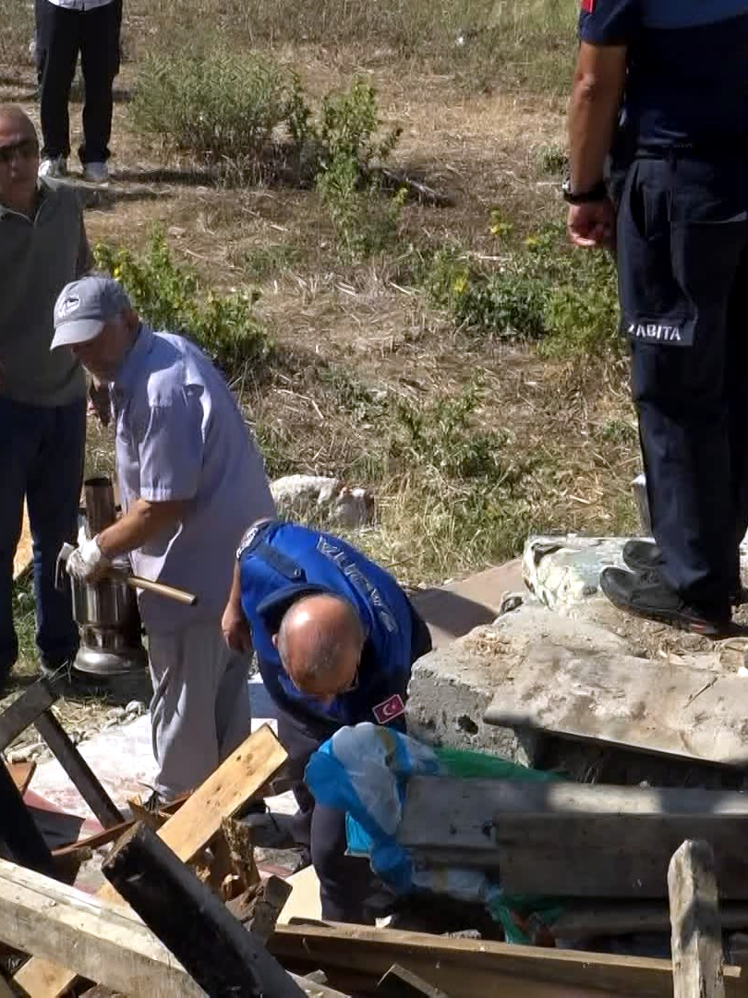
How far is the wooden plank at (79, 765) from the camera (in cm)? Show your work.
Endpoints: (40, 713), (117, 826)
Physical span ≈ 42.7 cm
Apparent span = √((117 − 40)² + (826 − 713)²) = 137 px
Focal length ≈ 1780 px
Depth = focal length × physical span ÷ apparent span = 1780 × 42.7 ÷ 137 = 554.8 cm
